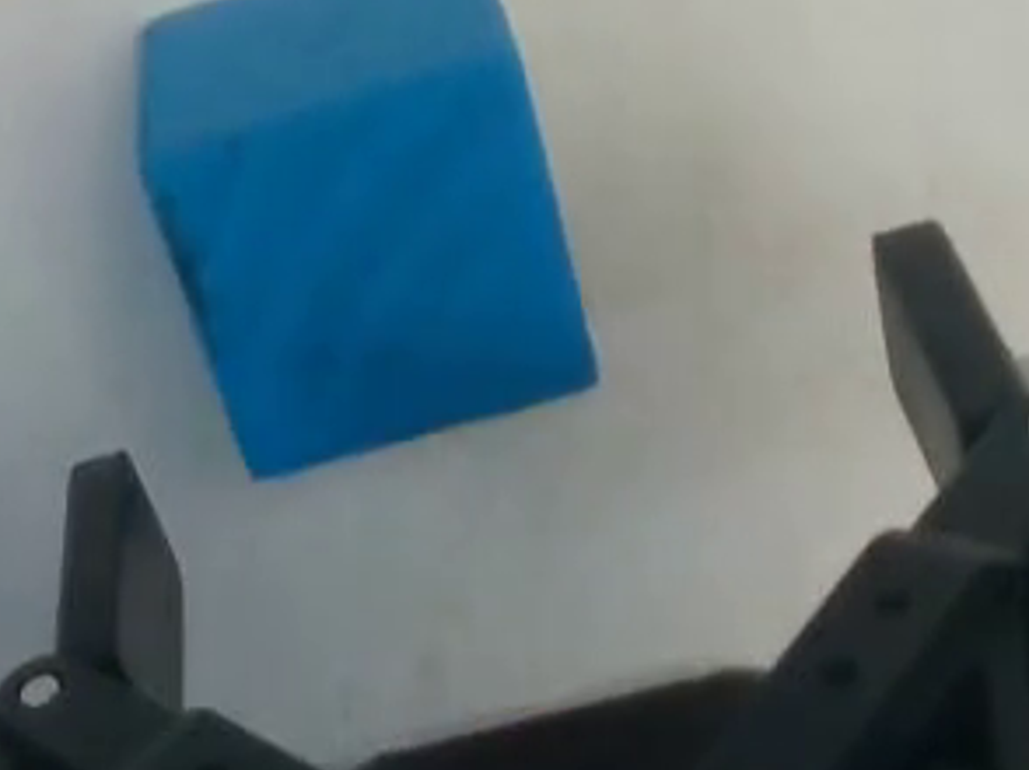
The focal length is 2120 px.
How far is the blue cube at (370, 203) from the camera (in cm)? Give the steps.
Physical size ~ 4.8 cm
Endpoints: (175, 269), (543, 146)
Apparent size = sqrt((543 - 175)**2 + (269 - 146)**2) = 388 px
Distance from the camera = focal length * physical size / apparent size = 2120 * 4.8 / 388 = 26.2 cm
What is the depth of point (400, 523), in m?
0.350
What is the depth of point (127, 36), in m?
0.304
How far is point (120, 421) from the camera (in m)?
0.339
